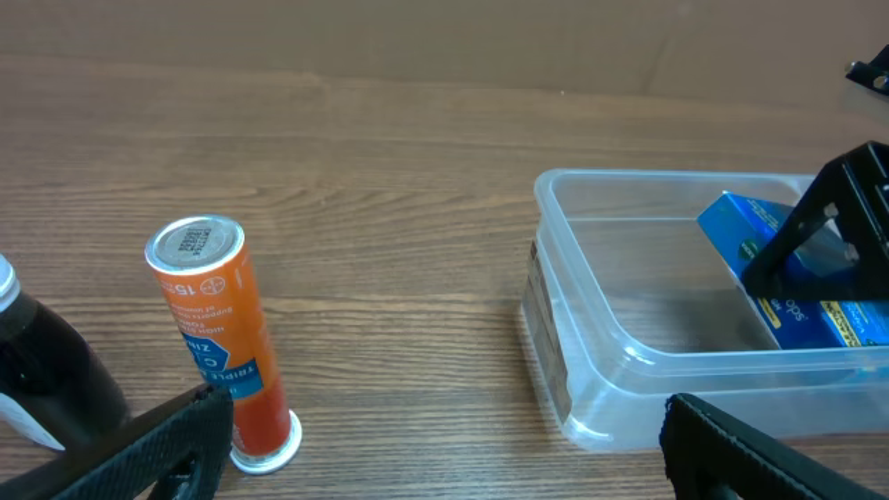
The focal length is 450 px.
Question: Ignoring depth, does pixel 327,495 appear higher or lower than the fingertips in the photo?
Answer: In the photo, pixel 327,495 appears lower than the fingertips.

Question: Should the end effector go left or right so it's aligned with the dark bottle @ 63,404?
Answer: Left!

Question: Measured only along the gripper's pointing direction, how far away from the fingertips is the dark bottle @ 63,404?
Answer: Close to 6.1 cm.

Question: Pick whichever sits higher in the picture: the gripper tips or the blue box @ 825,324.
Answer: In the picture, the blue box @ 825,324 appears higher than the gripper tips.

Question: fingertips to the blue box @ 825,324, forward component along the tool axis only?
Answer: Approximately 12.0 cm.

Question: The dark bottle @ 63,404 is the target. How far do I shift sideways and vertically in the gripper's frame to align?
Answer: Move the gripper 15.2 cm left and 6.1 cm down.

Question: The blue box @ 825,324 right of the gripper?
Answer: yep

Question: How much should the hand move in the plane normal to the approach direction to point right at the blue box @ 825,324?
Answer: To line the gripper up with the blue box @ 825,324 in its own frame, it should move 19.7 cm right and 6.3 cm down.

